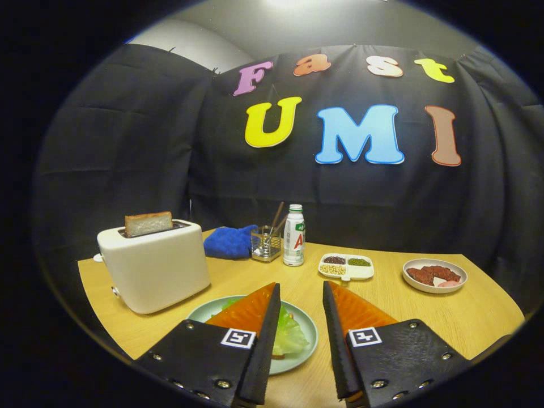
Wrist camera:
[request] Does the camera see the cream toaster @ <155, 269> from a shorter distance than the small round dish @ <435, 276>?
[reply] Yes.
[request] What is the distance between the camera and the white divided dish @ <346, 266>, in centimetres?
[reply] 46.4 centimetres.
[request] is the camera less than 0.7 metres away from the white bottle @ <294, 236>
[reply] Yes.
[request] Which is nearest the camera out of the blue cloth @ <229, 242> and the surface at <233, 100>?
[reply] The blue cloth @ <229, 242>.
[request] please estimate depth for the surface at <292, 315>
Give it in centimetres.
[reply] 25.1 centimetres.
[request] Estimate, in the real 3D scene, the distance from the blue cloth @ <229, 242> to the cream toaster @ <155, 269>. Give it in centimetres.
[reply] 31.0 centimetres.
